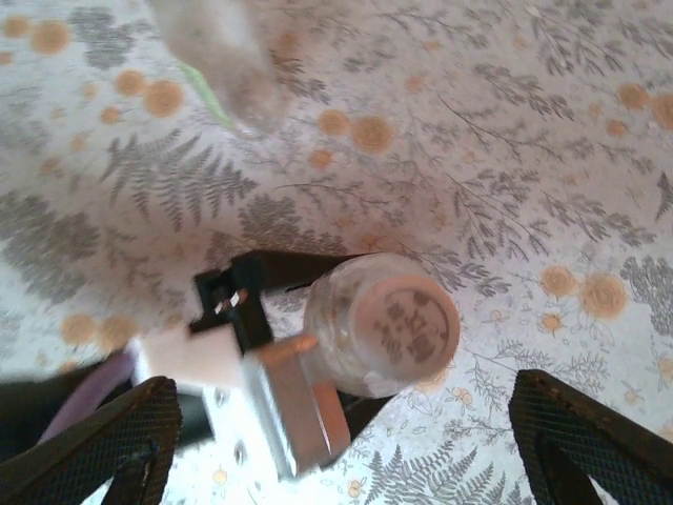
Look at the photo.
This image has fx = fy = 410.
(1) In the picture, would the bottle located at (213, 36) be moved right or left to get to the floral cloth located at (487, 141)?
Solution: Right.
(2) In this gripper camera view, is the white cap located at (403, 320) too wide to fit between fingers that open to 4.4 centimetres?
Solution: No.
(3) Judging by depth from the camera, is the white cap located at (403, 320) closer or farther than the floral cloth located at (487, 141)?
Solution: Closer.
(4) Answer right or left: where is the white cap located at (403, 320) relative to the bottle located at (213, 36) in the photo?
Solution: Right.
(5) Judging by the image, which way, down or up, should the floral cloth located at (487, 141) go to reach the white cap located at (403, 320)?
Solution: Down.
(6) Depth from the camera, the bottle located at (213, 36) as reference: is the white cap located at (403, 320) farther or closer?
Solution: Closer.
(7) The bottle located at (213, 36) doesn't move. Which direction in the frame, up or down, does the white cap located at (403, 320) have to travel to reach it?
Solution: Up.
